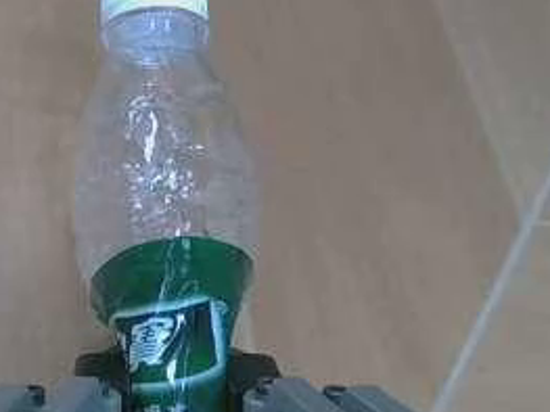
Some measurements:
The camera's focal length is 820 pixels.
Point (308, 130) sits 318 mm from the camera.
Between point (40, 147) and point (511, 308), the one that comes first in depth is point (40, 147).
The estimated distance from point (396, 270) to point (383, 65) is 94 mm.
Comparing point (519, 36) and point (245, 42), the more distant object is point (519, 36).
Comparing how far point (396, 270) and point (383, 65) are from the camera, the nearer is point (396, 270).
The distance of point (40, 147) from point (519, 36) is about 240 mm.
